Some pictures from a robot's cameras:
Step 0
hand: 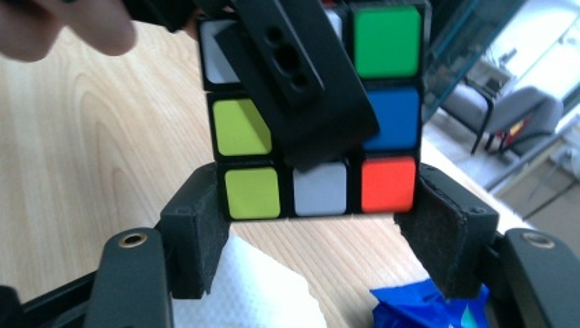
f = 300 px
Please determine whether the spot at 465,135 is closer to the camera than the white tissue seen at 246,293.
No.
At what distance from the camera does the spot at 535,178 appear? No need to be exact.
127cm.
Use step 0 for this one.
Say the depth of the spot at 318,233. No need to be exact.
23cm.
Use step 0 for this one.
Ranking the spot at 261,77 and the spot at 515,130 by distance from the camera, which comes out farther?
The spot at 515,130.
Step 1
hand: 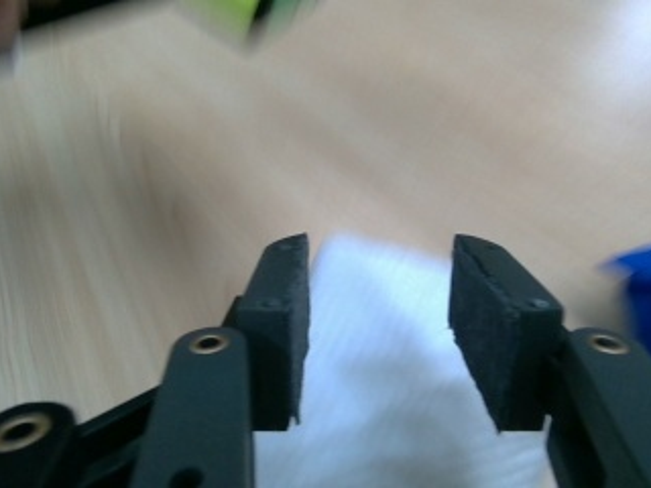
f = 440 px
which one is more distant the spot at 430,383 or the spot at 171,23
The spot at 171,23.
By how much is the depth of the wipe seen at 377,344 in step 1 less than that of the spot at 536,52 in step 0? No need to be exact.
348cm.
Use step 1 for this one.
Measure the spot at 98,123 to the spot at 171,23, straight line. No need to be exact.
13cm.
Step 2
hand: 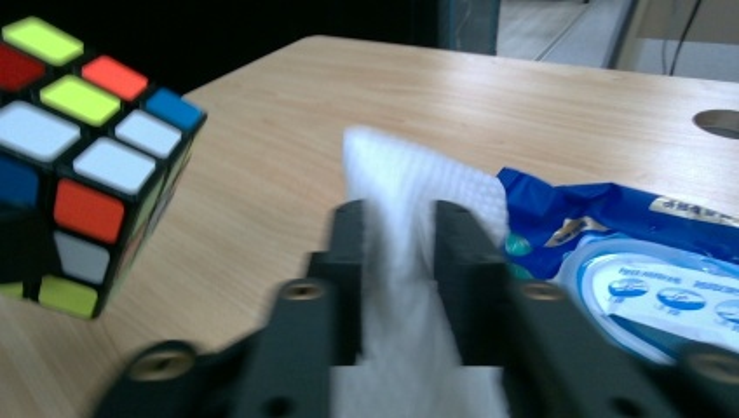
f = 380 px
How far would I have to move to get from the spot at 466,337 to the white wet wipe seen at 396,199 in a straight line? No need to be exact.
4cm.
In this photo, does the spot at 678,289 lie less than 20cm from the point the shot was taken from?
Yes.
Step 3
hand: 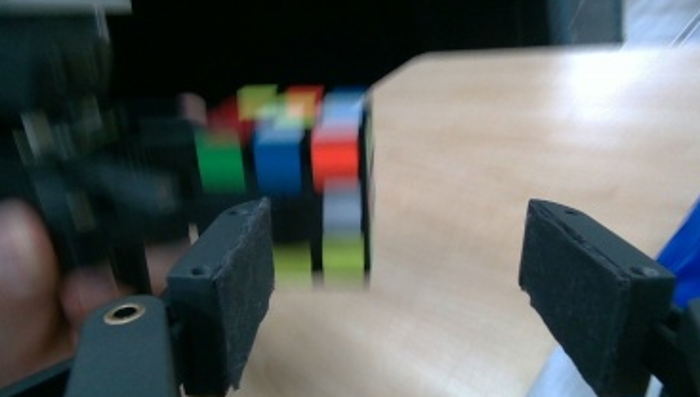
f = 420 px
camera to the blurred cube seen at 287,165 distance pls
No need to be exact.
13cm.
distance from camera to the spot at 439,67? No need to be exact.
58cm.
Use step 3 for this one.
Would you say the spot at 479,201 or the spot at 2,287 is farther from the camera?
The spot at 479,201.
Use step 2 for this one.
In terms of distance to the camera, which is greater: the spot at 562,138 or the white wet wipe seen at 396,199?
The spot at 562,138.
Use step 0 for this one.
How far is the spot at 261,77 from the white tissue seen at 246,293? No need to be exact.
13cm.
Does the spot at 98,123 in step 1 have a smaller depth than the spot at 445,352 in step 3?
No.
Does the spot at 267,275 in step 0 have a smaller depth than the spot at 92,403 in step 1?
No.
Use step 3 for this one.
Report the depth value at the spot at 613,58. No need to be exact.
42cm.
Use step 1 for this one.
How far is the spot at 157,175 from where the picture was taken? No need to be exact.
22cm.
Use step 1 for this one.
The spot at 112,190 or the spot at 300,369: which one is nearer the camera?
The spot at 300,369.
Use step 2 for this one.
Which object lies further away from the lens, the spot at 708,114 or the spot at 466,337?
The spot at 708,114.
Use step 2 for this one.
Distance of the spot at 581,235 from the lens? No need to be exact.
20cm.
